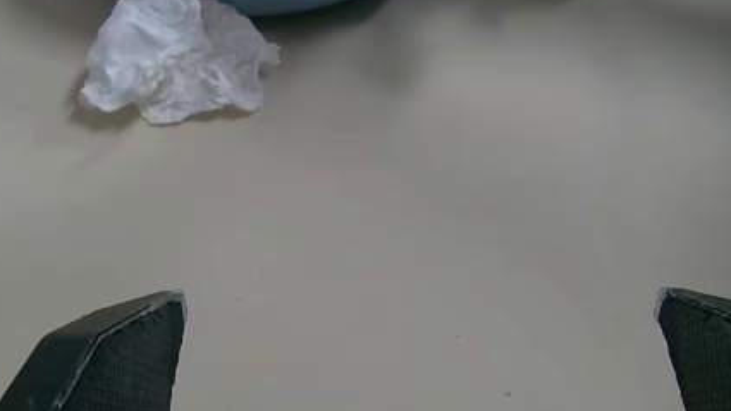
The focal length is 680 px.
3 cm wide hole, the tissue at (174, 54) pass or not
no
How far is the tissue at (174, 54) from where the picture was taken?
That's 261 mm.
